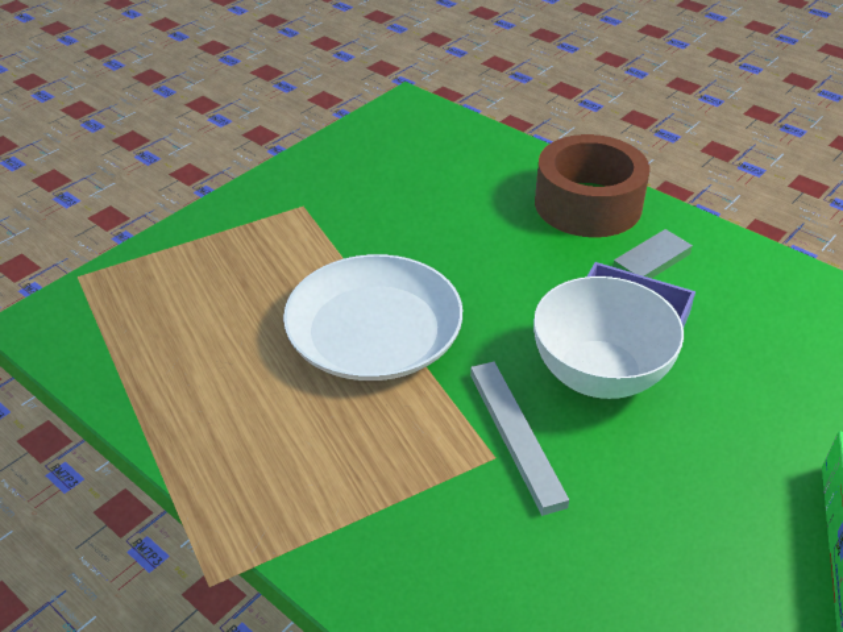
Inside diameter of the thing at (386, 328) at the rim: 14 centimeters
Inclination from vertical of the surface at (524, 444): 90°
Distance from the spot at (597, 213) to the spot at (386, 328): 23 centimeters
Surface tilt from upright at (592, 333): 47°
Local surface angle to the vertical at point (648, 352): 42°
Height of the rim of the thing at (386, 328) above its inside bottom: 2 centimeters
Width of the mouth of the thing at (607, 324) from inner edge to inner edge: 11 centimeters
